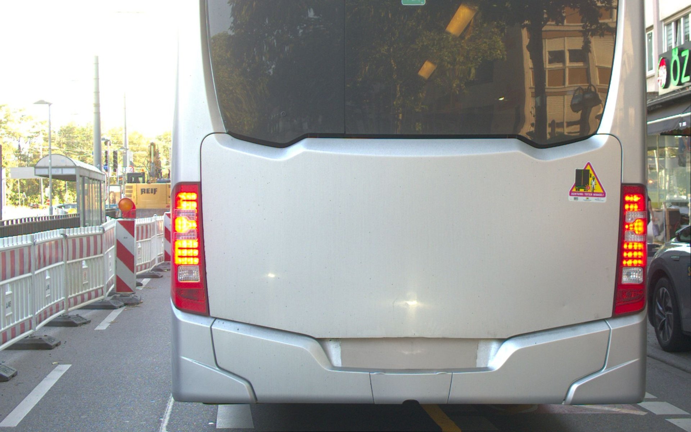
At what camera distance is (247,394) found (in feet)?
20.6

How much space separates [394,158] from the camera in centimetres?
626

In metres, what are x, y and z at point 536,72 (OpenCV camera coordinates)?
(0.98, -0.70, 6.28)

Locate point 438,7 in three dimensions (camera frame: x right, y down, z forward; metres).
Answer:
(0.49, -1.03, 6.29)

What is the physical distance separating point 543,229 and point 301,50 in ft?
5.01

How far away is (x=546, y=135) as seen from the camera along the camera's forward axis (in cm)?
625

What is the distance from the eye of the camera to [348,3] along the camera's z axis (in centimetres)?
629

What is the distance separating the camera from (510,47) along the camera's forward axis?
626 cm

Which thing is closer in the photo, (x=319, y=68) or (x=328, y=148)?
(x=319, y=68)

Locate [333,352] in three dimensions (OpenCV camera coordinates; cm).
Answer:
(-5, 72, 630)

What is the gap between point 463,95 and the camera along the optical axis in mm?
6292

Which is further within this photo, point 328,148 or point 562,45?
point 328,148

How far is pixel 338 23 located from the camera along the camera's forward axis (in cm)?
622

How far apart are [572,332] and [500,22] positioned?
1.61m

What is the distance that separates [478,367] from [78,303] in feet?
29.6

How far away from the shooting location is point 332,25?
627cm

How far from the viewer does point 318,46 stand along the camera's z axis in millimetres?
6241

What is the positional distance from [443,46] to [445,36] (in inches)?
1.9

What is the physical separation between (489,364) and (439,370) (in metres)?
0.27

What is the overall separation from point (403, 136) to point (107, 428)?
10.2 ft

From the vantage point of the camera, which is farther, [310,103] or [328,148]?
[328,148]
